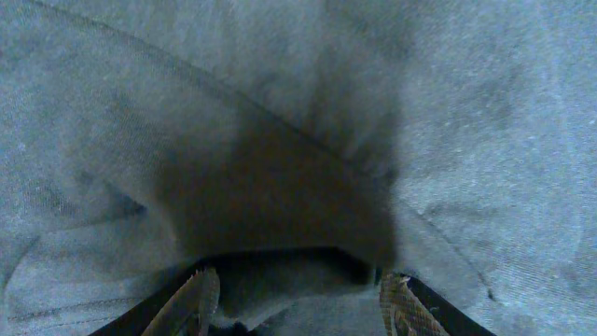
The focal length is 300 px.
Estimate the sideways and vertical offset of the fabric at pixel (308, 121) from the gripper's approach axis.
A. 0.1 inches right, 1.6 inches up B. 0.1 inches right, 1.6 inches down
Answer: A.
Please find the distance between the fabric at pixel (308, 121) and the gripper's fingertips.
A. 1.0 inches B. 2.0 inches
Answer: B.
